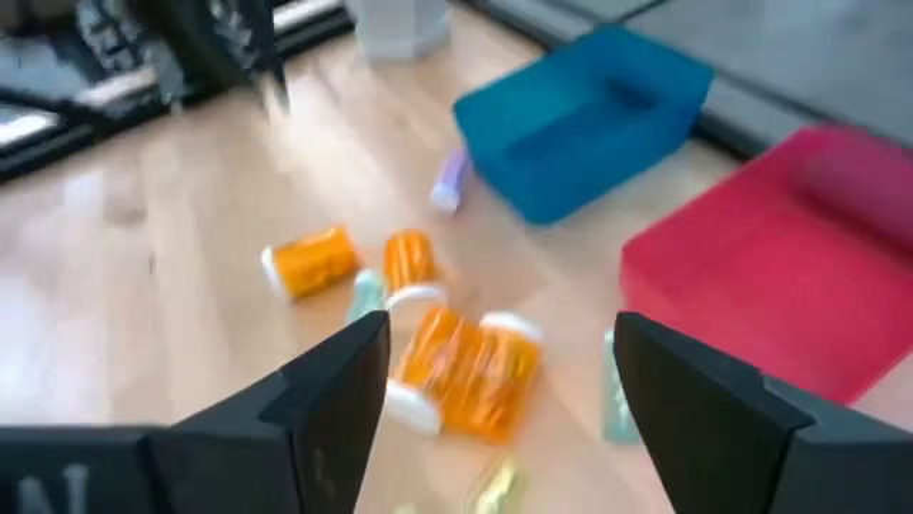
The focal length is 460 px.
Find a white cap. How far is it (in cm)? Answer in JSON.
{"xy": [410, 407], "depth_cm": 28.6}
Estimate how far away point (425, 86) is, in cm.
55.9
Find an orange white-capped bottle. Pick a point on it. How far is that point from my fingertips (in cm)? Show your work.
Where the fingertips would meet: pixel (501, 334), depth ≈ 10.9 cm
Orange white-capped bottle: pixel (308, 263), depth ≈ 36.3 cm
Forward = object depth - fingertip depth = 36.3 - 10.9 = 25.4 cm
Right of the fingertips ≈ -12.9 cm
Down from the fingertips ≈ -1.3 cm
Total distance = sqrt(forward^2 + right^2 + down^2) = sqrt(25.4^2 + (-12.9)^2 + (-1.3)^2) = 28.5 cm
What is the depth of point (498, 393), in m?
0.281
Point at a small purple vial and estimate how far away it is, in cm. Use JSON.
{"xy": [445, 197], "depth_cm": 40.7}
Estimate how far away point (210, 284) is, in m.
0.408
